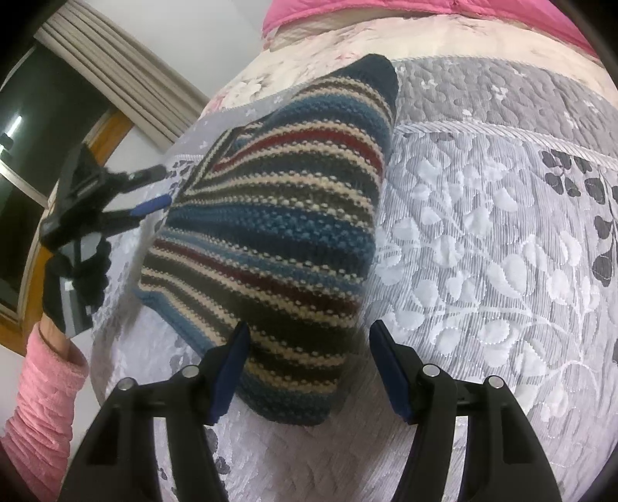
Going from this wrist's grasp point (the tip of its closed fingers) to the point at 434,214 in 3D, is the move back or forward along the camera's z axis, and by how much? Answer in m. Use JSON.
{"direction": "forward", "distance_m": 0.026}

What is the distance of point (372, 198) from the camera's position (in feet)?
0.402

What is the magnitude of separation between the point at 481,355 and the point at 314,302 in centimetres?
10.4

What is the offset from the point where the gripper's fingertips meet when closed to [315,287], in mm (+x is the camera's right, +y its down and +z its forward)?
(2, -24, -16)

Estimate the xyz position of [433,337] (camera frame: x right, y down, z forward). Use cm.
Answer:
(7.6, 4.6, 12.4)

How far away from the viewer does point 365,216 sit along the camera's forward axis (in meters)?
0.118

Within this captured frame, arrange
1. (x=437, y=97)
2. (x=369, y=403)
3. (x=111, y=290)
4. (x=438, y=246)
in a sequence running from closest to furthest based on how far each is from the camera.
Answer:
(x=369, y=403)
(x=438, y=246)
(x=437, y=97)
(x=111, y=290)

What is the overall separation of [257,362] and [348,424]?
64 mm

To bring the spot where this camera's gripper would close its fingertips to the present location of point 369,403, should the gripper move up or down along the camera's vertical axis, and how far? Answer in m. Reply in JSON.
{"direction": "down", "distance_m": 0.043}

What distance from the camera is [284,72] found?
0.398 meters

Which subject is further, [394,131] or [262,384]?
[394,131]

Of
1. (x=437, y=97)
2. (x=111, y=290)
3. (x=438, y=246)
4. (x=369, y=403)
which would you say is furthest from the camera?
(x=111, y=290)

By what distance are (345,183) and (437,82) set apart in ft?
0.689

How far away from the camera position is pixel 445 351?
0.116m

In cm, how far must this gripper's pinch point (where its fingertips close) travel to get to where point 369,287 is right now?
5.4

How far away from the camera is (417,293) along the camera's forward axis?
142 millimetres

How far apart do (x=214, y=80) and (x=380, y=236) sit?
4.805 ft

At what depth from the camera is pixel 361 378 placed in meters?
0.121

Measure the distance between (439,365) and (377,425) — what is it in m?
0.050

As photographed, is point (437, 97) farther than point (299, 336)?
Yes

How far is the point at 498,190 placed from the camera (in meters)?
0.129

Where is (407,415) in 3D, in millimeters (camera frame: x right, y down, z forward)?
(33, 52, 62)

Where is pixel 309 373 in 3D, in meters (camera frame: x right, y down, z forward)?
(0.000, 0.059, 0.113)

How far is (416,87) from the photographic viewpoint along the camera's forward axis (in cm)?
19.4

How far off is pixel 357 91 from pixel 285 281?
133 millimetres

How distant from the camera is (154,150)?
0.946 m
